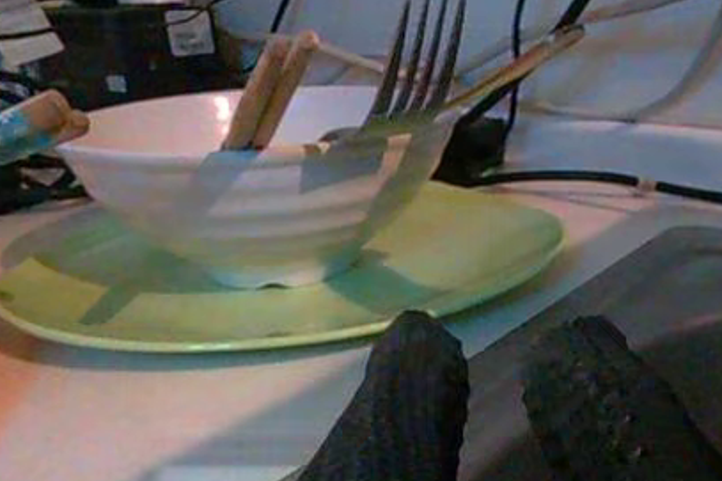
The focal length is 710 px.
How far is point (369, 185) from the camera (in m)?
0.248
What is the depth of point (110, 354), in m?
0.252
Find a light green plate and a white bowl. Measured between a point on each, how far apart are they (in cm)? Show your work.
Light green plate: pixel (103, 290), depth: about 28.3 cm
White bowl: pixel (284, 215), depth: about 24.6 cm
Offset in the image plane: about 8.5 cm
Depth offset = 28.3 - 24.6 = 3.7 cm
Straight-line distance = sqrt(offset in the image plane^2 + depth offset^2) = sqrt(8.5^2 + 3.7^2) = 9.3 cm
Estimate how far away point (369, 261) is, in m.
0.308
